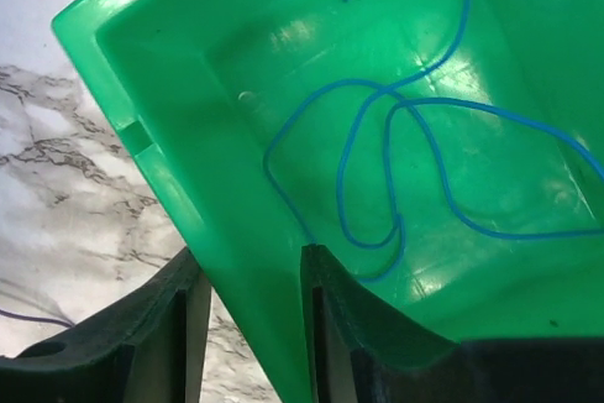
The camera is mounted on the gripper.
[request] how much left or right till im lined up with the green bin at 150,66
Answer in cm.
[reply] Left: 2.9 centimetres.
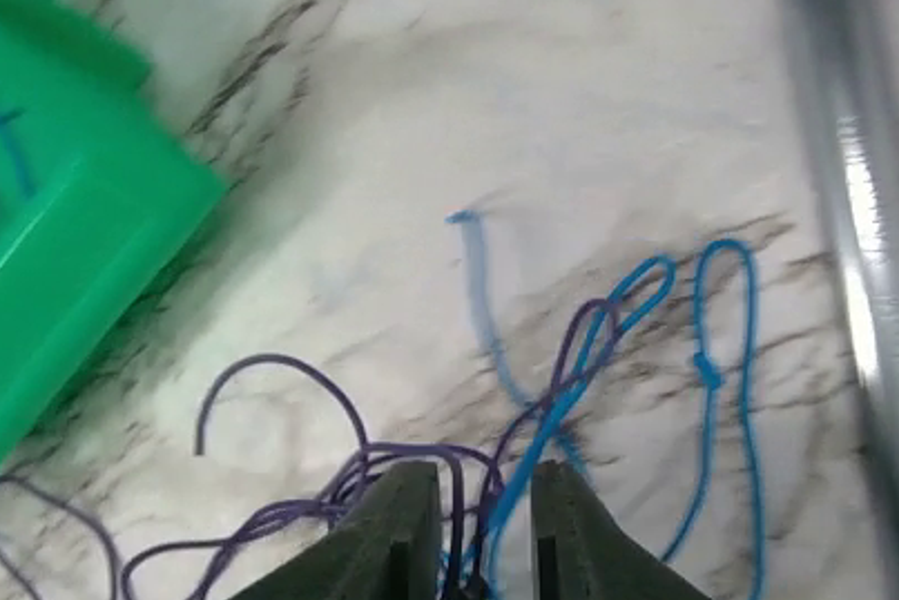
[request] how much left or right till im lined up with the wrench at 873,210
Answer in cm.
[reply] Right: 7.8 centimetres.
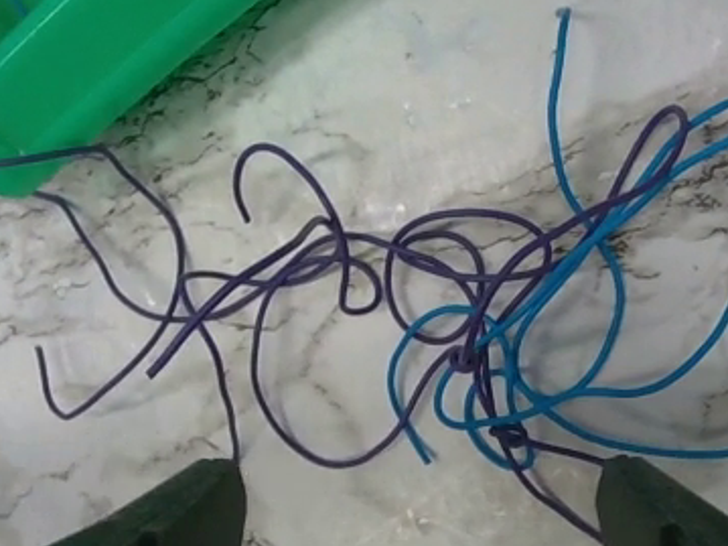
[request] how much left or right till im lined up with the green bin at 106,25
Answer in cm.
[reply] Left: 7.2 centimetres.
